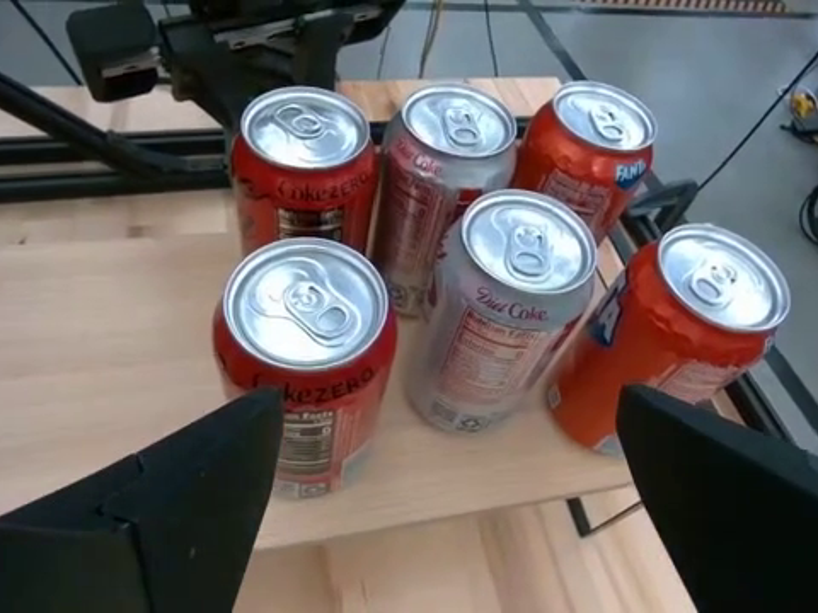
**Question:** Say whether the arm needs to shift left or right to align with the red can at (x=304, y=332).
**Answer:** Left.

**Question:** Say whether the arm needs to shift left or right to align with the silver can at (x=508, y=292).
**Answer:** Right.

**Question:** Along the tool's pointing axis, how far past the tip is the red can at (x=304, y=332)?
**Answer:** 7 cm.

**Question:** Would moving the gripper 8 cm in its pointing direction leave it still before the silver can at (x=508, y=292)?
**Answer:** Yes.

